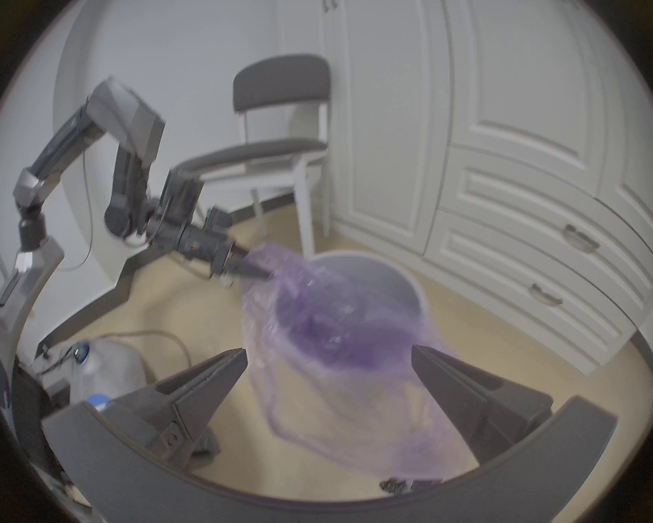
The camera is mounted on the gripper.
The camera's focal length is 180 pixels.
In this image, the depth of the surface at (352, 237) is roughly 0.838 m.
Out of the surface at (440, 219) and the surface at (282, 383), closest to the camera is the surface at (282, 383).
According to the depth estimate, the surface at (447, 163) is 0.388 m from the camera.
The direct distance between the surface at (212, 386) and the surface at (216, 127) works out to 1.140 m.
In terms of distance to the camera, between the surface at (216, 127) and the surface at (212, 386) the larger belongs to the surface at (216, 127).
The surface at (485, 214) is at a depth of 0.366 m.
